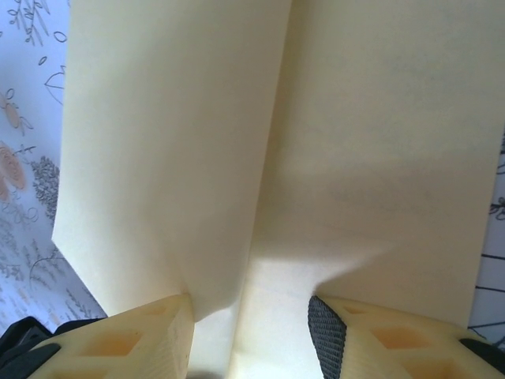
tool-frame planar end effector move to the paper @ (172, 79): Left by 2.3 cm, then up by 6.4 cm.
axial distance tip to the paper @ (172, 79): 1.5 cm.
